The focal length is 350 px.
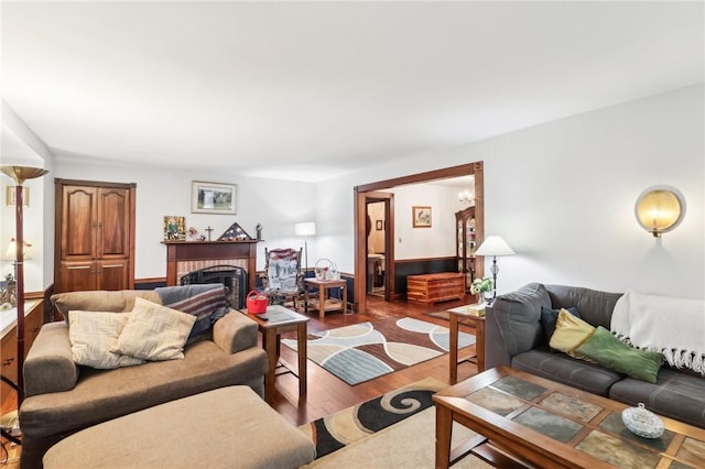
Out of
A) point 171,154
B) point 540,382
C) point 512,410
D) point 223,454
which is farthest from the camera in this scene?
point 171,154

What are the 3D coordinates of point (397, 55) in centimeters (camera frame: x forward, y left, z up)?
(208, -27, 107)

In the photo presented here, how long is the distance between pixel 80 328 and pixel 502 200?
3.84 meters

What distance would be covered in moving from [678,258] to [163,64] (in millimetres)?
3858

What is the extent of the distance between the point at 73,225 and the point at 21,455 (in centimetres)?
404

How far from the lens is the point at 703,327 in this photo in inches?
87.7

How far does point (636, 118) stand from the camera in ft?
9.24

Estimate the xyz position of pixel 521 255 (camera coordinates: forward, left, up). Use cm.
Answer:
(361, -176, -22)

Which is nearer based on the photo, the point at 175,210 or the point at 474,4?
the point at 474,4

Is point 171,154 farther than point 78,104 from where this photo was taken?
Yes

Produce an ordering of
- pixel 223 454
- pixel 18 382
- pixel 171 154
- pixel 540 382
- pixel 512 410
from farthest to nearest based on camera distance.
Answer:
pixel 171 154 > pixel 18 382 > pixel 540 382 > pixel 512 410 > pixel 223 454

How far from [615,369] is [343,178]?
478 centimetres

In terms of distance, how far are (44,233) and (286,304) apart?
360 cm

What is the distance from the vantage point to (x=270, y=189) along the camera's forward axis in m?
6.51

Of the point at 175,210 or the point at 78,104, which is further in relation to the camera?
the point at 175,210

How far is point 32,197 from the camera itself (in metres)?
3.80

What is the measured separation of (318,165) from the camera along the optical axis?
5.36 metres

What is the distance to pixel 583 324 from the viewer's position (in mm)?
2619

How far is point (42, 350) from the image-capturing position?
204 centimetres

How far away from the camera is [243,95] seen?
104 inches

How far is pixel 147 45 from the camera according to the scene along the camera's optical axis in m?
1.93

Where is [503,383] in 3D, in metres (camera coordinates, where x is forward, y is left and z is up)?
(2.05, -0.90, -0.88)

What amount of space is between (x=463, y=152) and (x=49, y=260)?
17.7 feet
